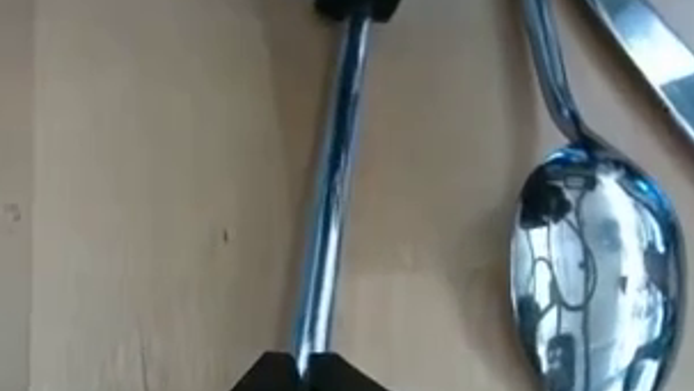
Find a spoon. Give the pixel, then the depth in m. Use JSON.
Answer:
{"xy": [592, 296], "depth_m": 0.139}

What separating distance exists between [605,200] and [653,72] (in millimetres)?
59

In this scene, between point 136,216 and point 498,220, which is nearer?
point 136,216

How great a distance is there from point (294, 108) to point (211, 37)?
0.073ft

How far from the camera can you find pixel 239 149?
0.140 meters

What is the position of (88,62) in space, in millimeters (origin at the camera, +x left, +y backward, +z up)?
(49, -136, 25)

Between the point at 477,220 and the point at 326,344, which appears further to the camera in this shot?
the point at 477,220

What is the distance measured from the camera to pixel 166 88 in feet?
0.461

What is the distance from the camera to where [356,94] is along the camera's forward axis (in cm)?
15.6

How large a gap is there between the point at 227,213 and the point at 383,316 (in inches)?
1.31

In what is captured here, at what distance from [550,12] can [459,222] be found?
0.067 metres

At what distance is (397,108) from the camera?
161mm

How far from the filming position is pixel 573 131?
0.174m

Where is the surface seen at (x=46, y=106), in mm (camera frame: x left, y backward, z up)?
(54, -128, 16)

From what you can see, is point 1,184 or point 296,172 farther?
point 296,172

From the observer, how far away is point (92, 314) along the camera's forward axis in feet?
0.371

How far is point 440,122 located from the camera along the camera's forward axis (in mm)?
163

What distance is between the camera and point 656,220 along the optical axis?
0.147 metres
